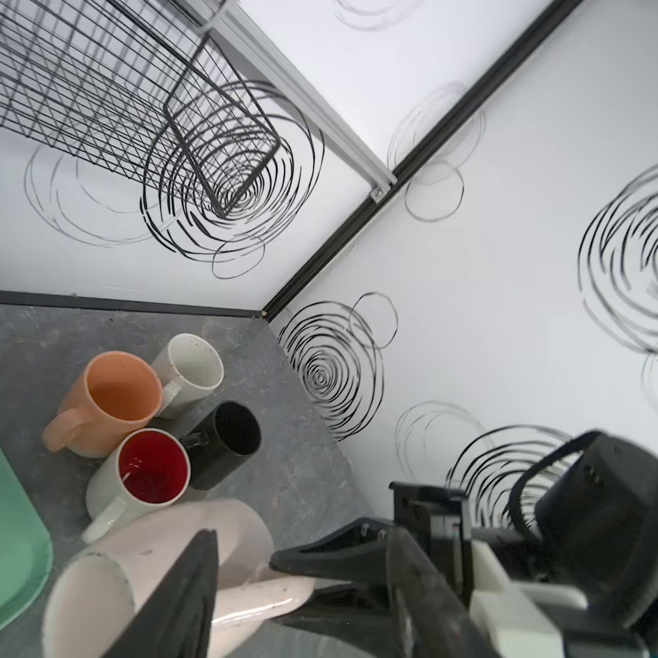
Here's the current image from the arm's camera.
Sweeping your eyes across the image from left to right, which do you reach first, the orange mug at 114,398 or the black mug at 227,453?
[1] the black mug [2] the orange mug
2
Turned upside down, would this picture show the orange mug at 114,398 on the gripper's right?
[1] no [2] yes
2
